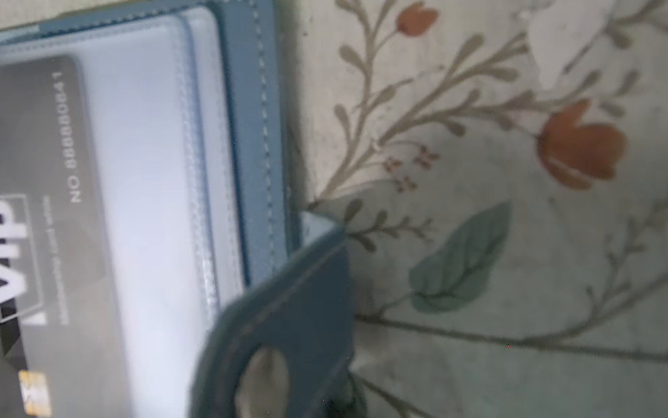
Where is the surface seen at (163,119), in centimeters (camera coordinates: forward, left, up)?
(8.4, 3.4, 1.7)

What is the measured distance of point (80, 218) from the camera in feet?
0.307

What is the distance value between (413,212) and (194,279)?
0.148 ft

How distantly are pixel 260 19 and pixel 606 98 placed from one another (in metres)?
0.058

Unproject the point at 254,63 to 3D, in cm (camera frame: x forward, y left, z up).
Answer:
(8.1, 1.5, 2.5)

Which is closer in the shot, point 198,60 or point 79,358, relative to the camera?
point 198,60

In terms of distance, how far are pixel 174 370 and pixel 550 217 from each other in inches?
3.11

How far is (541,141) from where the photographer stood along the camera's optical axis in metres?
0.079

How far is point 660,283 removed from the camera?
0.264 feet

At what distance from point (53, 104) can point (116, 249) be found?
0.032m

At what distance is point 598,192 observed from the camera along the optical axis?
0.079m

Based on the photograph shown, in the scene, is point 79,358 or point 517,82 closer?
point 517,82

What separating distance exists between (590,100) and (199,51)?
66 mm

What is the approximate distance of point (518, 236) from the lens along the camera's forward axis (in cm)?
8.4

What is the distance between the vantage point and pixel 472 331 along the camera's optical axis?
0.089 metres

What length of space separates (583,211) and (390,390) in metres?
0.047

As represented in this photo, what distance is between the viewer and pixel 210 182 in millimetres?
85

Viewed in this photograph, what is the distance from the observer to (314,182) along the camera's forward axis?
0.294 feet

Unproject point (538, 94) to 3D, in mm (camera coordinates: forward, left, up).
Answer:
(78, -33, 18)

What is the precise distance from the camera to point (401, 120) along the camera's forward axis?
0.274 ft
